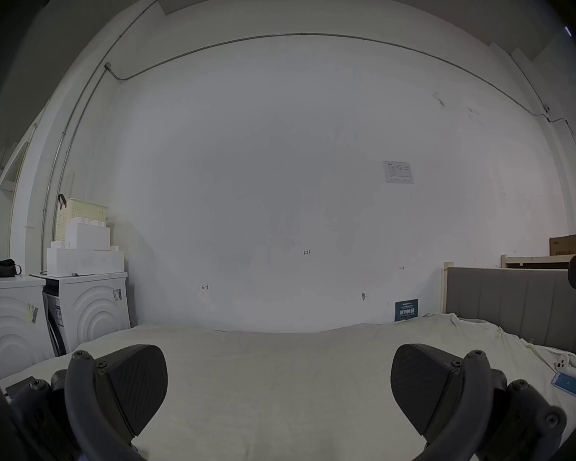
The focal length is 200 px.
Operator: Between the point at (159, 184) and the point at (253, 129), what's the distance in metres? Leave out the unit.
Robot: 0.79
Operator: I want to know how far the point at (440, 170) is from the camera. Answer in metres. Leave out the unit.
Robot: 1.24
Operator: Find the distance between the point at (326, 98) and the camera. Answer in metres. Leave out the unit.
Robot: 1.34
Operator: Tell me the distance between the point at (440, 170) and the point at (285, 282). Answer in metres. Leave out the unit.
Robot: 1.41
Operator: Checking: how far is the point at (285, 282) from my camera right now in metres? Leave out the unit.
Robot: 1.17
